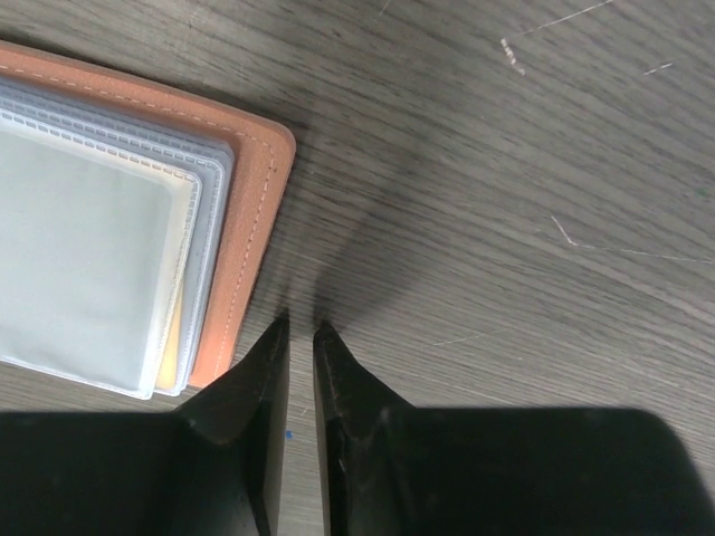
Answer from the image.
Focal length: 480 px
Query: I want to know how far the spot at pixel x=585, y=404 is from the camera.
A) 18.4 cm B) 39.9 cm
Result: A)
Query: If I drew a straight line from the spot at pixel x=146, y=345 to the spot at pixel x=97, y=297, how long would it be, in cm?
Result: 2.1 cm.
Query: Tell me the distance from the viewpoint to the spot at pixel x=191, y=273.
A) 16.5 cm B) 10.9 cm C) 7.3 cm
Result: B)
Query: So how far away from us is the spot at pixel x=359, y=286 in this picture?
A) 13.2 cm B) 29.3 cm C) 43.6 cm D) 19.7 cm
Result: A)
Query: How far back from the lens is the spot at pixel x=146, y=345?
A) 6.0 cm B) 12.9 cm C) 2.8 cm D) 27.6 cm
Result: B)
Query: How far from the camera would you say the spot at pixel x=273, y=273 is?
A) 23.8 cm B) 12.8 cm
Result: B)
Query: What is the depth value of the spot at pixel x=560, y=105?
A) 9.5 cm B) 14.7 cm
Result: A)
